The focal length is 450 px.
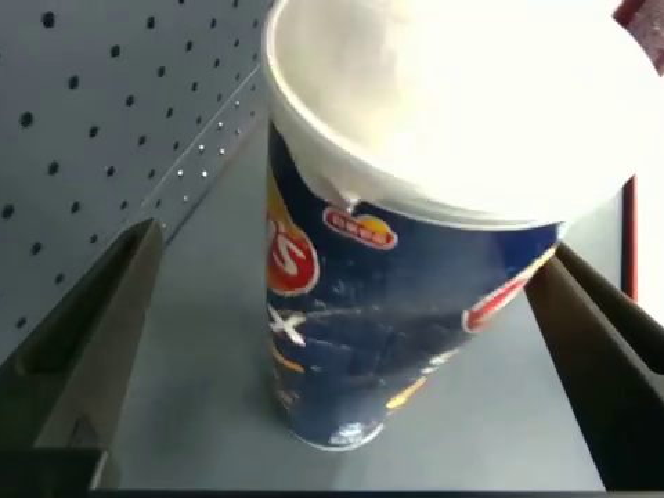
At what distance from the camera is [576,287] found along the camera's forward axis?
102mm

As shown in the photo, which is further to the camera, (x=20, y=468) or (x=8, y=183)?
(x=8, y=183)

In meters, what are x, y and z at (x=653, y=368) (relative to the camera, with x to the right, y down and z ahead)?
(0.060, 0.022, 0.087)

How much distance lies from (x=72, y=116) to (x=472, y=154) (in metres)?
0.181

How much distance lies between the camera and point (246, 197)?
32.8 cm

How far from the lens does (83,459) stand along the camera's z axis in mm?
59

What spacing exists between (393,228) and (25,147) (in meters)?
0.164

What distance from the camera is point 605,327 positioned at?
0.299 ft

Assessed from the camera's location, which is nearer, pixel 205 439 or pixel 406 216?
pixel 406 216

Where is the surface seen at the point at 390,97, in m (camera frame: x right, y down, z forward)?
(0.009, -0.023, 0.069)

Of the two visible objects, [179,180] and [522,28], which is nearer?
[522,28]

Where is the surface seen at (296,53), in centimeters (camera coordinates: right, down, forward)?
(-0.6, -3.2, 7.4)

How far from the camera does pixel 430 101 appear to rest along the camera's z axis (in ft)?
0.227

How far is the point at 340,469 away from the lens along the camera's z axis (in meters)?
0.226

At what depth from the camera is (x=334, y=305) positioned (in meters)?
0.100

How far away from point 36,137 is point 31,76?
0.023 m

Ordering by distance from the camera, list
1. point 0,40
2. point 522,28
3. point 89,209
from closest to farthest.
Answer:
point 522,28 → point 0,40 → point 89,209

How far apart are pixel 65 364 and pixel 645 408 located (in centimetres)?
10.2

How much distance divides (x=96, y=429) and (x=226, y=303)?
19.3 centimetres

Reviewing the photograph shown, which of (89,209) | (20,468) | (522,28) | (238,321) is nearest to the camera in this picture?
(20,468)

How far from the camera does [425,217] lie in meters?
0.071

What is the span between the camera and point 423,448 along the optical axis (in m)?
0.236
